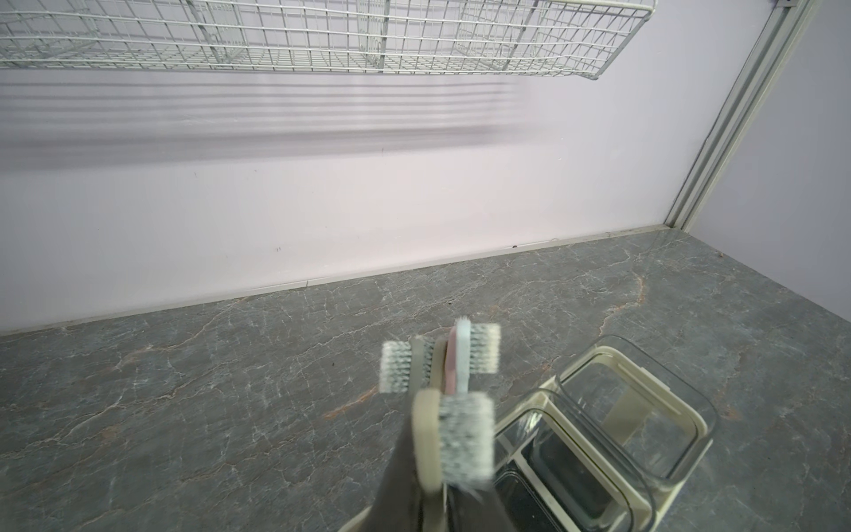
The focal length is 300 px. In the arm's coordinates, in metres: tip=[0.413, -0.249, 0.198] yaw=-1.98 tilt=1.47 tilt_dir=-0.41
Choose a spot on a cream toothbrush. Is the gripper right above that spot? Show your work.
Cream toothbrush: pixel (426, 442)
Where the gripper would land: (429, 431)
Error right in the image ≈ -0.001 m
Error up in the image ≈ -0.017 m
Image right, in the arm's axes = (cos(yaw), sin(yaw)) = (cos(-1.98), sin(-1.98)) = (-0.398, -0.917)
Image up, in the arm's axes = (-sin(yaw), cos(yaw)) = (0.917, -0.398)
Move = error right · image right + error up · image up = -0.001 · (-0.398, -0.917) + (-0.017) · (0.917, -0.398) = (-0.015, 0.008) m
Goal = tip + move = (0.413, -0.249) + (-0.015, 0.008) = (0.398, -0.241) m
Length of the move = √((-0.015)² + 0.008²) = 0.017 m
Lined up (within 0.02 m)? 0.017 < 0.02, so yes
